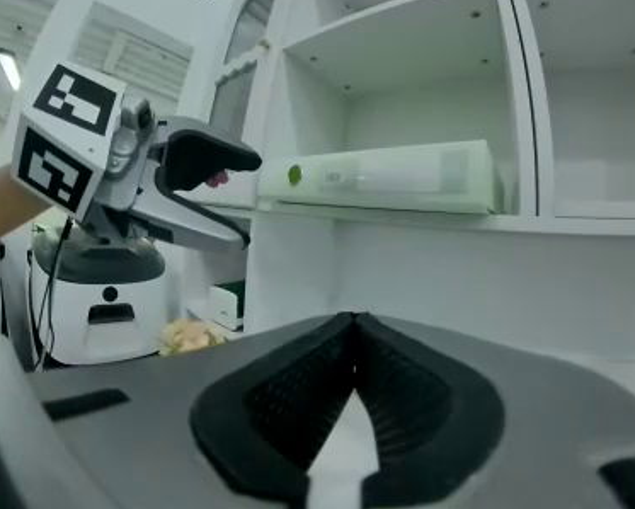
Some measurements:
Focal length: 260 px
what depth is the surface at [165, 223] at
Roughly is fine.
The surface at [165, 223] sits 18 cm from the camera.
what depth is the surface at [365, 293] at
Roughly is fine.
The surface at [365, 293] sits 60 cm from the camera.
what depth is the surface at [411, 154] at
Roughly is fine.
The surface at [411, 154] sits 22 cm from the camera.
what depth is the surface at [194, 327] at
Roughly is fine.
The surface at [194, 327] sits 53 cm from the camera.
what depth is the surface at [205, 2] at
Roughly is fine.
The surface at [205, 2] sits 132 cm from the camera.
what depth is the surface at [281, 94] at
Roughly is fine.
The surface at [281, 94] sits 42 cm from the camera.
